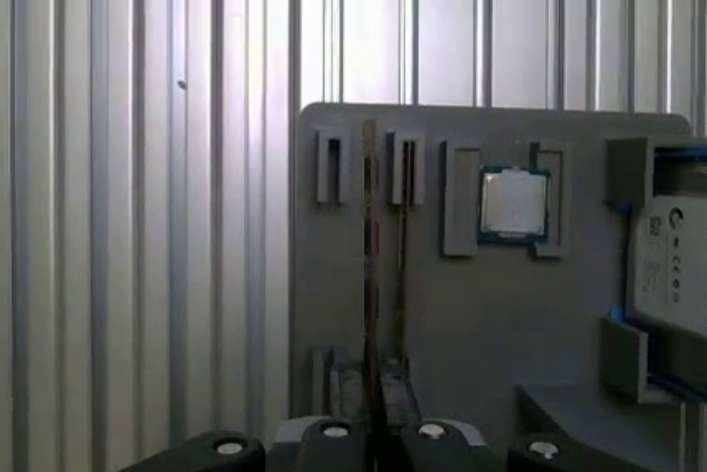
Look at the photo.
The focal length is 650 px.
check: width of the square silver processor chip < 2cm? Yes or no? Answer: No
Depth of the square silver processor chip from the viewer? Give it in cm. Answer: It's about 32.2cm away.
